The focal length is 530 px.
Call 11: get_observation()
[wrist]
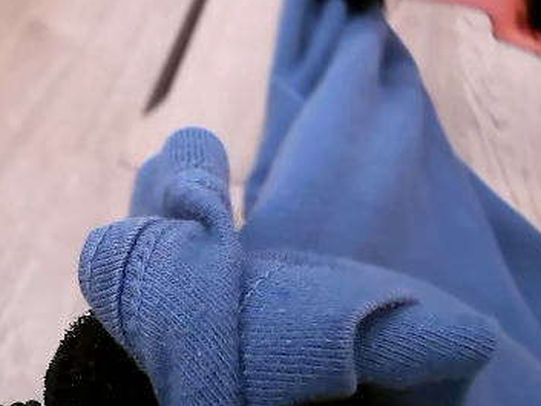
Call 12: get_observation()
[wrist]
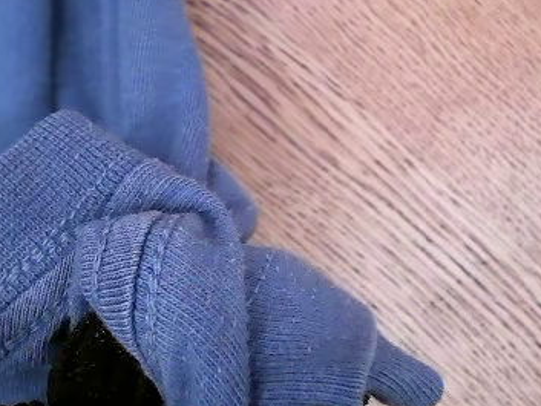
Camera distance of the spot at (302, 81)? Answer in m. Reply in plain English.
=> It's about 0.177 m away.
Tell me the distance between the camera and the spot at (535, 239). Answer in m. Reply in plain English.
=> About 0.190 m.
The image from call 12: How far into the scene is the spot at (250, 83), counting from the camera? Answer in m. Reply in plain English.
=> About 0.176 m from the camera.
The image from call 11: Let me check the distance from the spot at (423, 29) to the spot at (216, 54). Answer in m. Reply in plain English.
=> About 0.161 m apart.
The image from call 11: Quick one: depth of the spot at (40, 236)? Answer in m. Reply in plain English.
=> Approximately 0.305 m.
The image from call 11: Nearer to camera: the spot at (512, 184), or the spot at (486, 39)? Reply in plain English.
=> Pretty sure it's the spot at (512, 184).
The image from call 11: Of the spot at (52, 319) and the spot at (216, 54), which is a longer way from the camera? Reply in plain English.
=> The spot at (216, 54), it's more distant.
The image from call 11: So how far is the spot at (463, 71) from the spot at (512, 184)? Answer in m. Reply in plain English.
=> Just about 0.102 m.
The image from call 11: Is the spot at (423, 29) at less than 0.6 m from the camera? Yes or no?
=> yes
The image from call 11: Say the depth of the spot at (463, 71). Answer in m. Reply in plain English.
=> That's 0.387 m.
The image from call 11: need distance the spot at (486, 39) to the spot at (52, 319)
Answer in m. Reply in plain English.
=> Close to 0.357 m.
